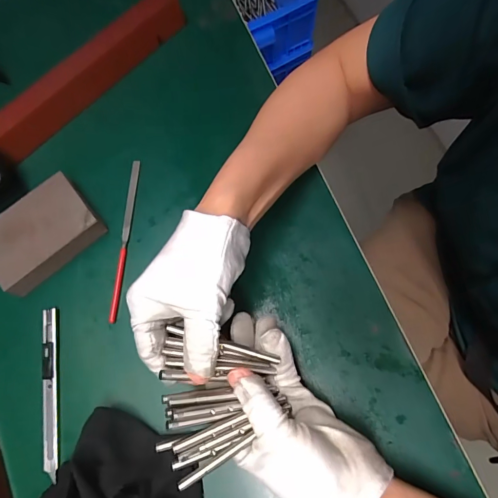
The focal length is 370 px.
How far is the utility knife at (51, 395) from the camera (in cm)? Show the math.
Opposite edges: (50, 308), (50, 478)
True size across the view ≈ 14.0 cm
Size in the image = 478 − 308 = 170 px
Depth = focal length × true size ÷ size in the image = 370 × 14.0 ÷ 170 = 30.5 cm
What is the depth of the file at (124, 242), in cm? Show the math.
Opposite edges: (136, 160), (111, 323)
True size across the view ≈ 15.2 cm
Size in the image = √((136 − 111)² + (323 − 160)²) = 165 px
Depth = focal length × true size ÷ size in the image = 370 × 15.2 ÷ 165 = 34.1 cm
